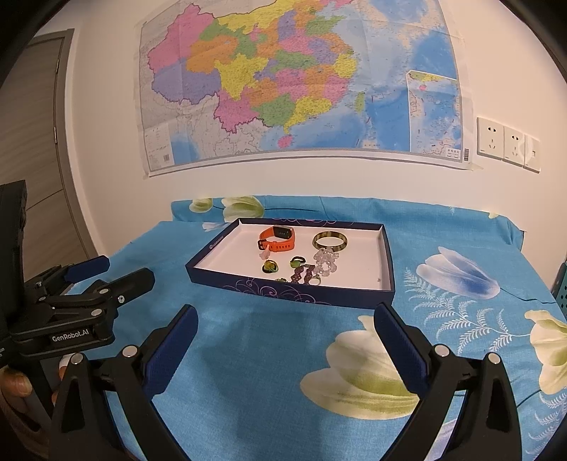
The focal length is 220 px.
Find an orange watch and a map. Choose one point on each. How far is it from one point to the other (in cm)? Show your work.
Orange watch: pixel (276, 231), depth ≈ 42.0 cm
Map: pixel (278, 79), depth ≈ 37.9 cm
Difference in the image plane ≈ 34.1 cm
Depth difference = 42.0 - 37.9 = 4.1 cm
Straight-line distance = sqrt(difference in the image plane^2 + depth difference^2) = sqrt(34.1^2 + 4.1^2) = 34.3 cm
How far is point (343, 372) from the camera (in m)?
0.177
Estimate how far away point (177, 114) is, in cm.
48.9
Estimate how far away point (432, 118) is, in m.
0.322
